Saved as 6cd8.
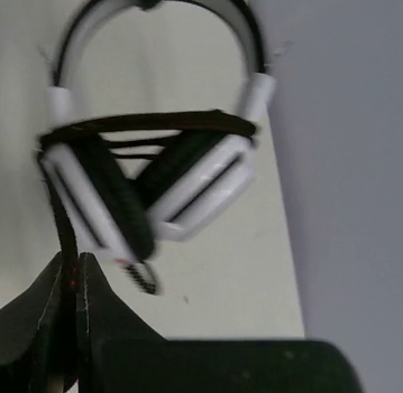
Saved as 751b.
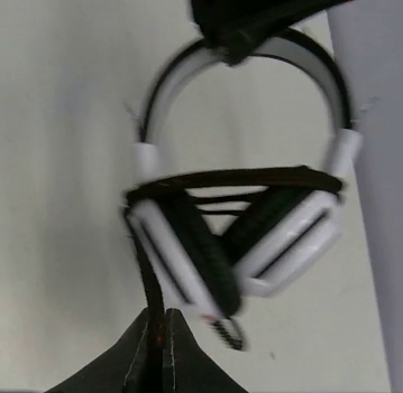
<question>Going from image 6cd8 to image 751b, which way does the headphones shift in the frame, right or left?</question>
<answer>Right</answer>
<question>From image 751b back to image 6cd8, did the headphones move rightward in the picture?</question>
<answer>No</answer>
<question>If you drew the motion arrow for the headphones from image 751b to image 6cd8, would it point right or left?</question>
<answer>Left</answer>
